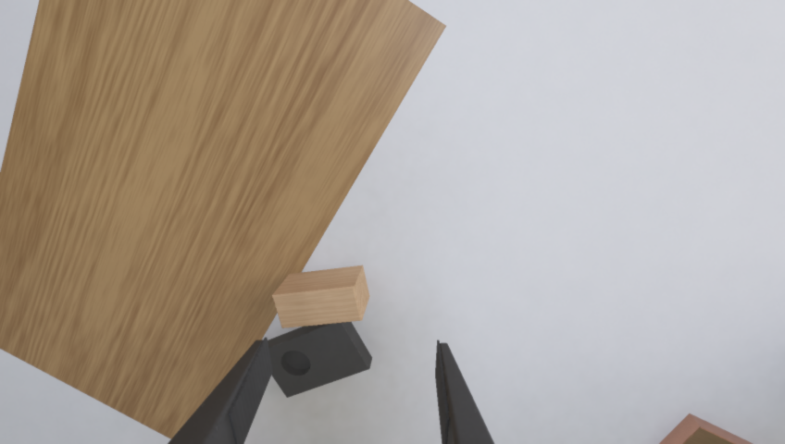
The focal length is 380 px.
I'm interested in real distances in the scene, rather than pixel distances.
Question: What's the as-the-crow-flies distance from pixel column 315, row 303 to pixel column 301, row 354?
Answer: ~7cm

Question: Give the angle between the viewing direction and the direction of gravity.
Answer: ~19°

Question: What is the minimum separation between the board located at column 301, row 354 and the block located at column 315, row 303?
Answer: ~1cm

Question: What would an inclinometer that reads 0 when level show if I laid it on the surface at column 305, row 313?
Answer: ~0°

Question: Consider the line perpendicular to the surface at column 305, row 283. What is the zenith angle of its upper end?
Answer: ~90°

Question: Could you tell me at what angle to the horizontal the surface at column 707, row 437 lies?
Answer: ~1°

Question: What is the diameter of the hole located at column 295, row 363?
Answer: ~2cm

